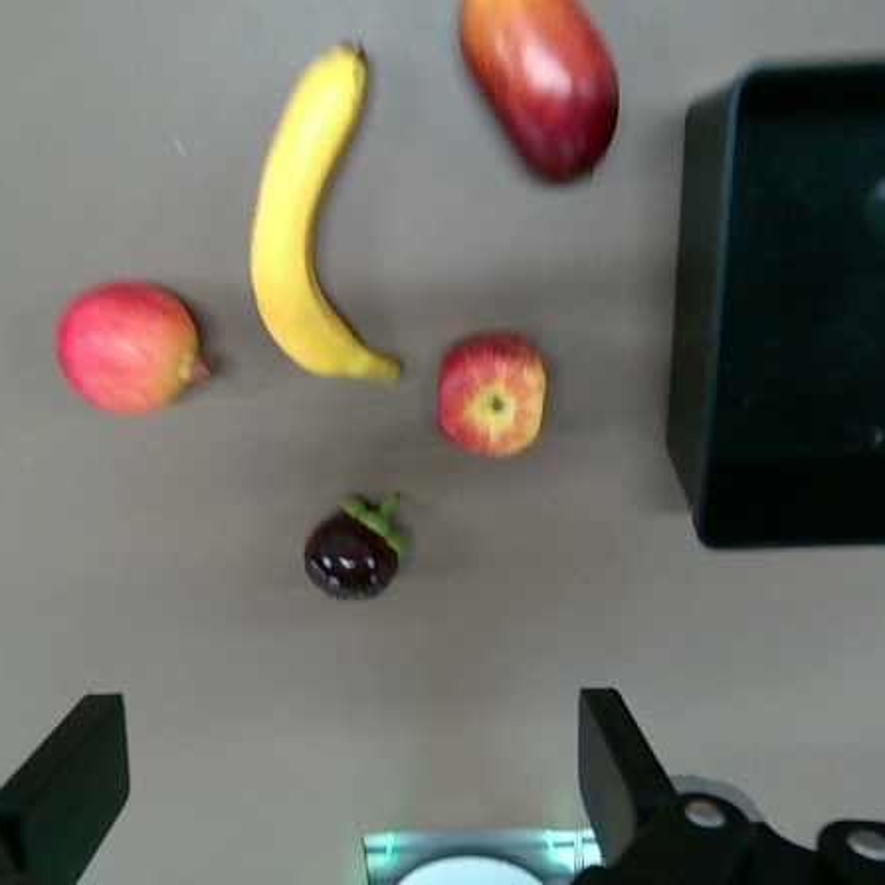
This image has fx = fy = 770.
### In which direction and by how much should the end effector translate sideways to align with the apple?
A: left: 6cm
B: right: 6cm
B

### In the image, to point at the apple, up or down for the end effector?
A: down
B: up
B

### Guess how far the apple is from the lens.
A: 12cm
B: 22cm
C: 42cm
C

